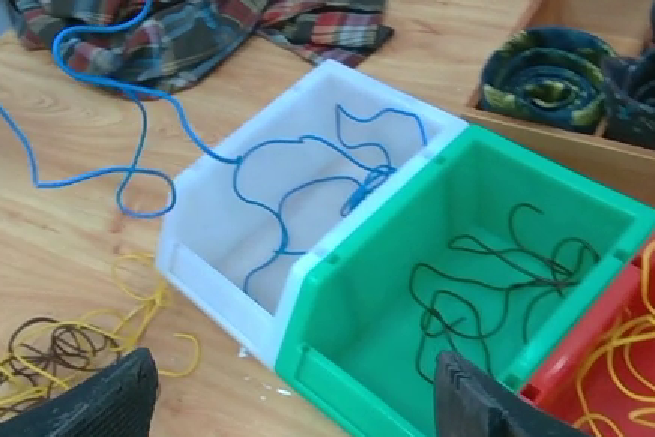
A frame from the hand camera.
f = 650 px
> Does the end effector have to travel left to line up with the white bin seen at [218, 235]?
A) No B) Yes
B
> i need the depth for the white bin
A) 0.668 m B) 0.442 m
B
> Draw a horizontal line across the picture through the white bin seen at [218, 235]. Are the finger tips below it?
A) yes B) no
A
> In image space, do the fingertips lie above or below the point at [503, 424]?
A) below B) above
B
